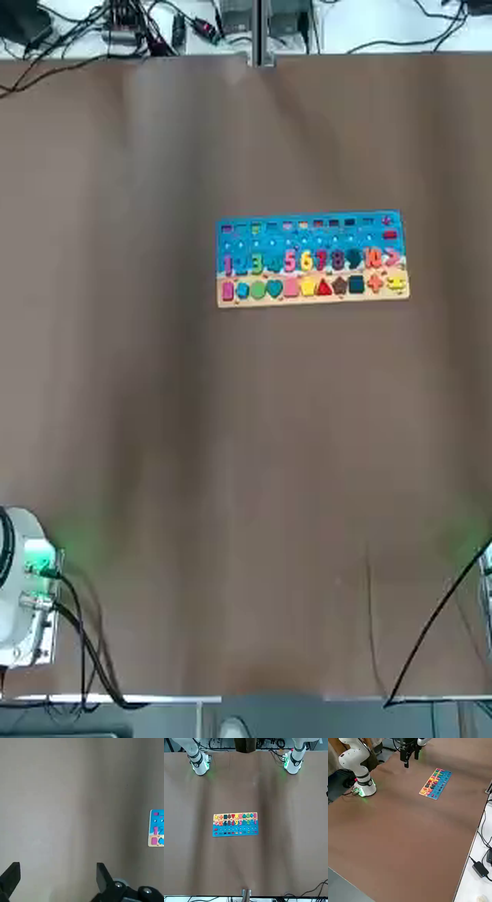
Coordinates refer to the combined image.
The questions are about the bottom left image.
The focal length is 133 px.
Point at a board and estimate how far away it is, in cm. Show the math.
Location: (162, 827)
Edge pixels: (161, 809), (161, 846)
Apparent span = 846 - 809 = 37 px
Real span ≈ 17.8 cm
Depth = focal length * real span / apparent span = 133 * 17.8 / 37 = 64.0 cm
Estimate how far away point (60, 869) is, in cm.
65.5
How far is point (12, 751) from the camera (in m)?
0.586
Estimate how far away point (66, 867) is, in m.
0.653
